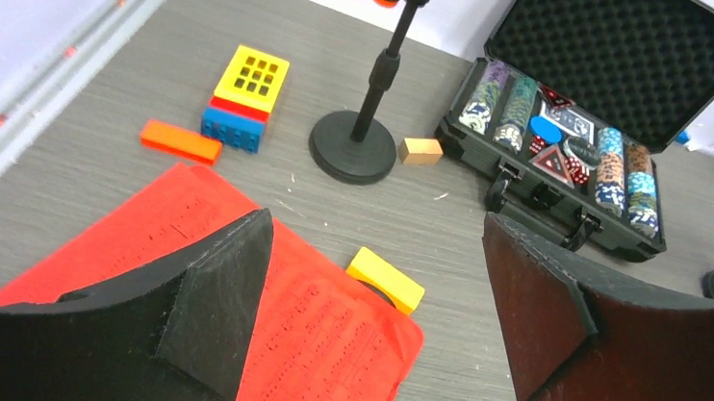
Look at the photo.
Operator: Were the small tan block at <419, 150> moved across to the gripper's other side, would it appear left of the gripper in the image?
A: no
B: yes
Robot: B
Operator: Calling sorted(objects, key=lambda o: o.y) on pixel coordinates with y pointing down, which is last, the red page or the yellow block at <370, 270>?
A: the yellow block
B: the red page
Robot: B
